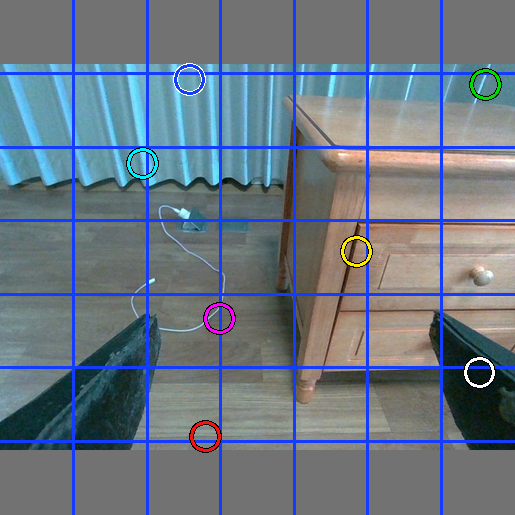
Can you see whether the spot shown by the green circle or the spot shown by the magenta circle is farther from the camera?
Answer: The more distant is the spot shown by the green circle.
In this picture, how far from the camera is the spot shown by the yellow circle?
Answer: Approximately 44.1 cm.
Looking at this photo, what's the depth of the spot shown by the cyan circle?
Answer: It's about 150.4 cm away.
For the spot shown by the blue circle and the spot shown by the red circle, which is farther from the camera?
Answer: The spot shown by the blue circle, by depth.
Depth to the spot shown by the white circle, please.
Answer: Roughly 7.8 cm from the viewpoint.
